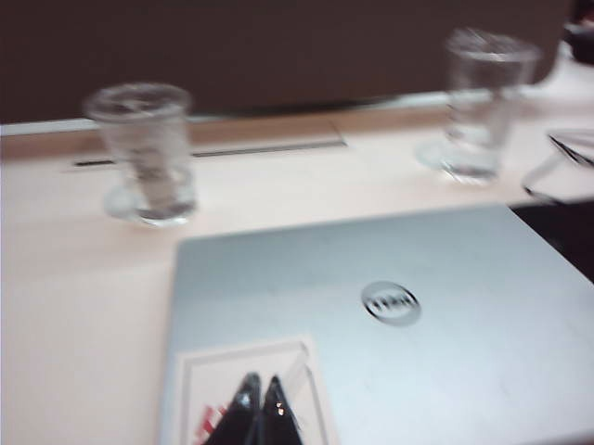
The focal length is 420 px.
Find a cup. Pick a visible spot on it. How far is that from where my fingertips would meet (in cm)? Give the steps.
Where the fingertips would meet: at (263, 392), depth ≈ 9.5 cm
Cup: at (139, 116), depth ≈ 37.3 cm
Ahead = object depth - fingertip depth = 37.3 - 9.5 = 27.8 cm
Right of the fingertips ≈ -13.6 cm
Down from the fingertips ≈ -13.3 cm
Distance = √(ahead² + right² + down²) = √(27.8² + (-13.6)² + (-13.3)²) = 33.7 cm
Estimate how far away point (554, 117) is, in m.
0.691
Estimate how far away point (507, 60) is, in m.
0.421
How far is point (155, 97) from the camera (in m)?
0.412
